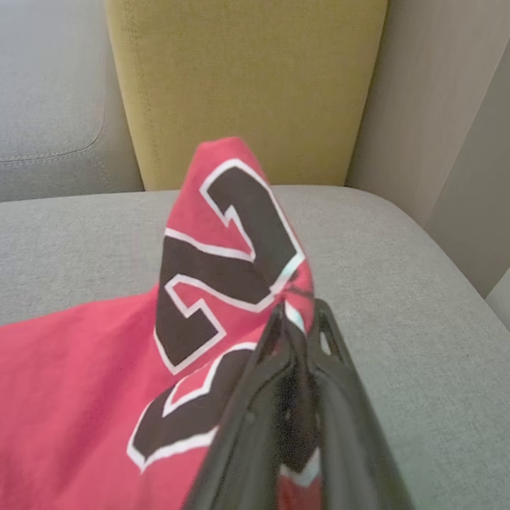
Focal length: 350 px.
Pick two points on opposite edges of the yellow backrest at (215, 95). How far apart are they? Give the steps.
True span ≈ 30.6 cm
Endpoints: (121, 95), (367, 95)
Span in pixels = 367 − 121 = 246 px
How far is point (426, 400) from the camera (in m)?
0.22
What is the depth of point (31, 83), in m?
0.52
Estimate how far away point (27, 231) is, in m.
0.28
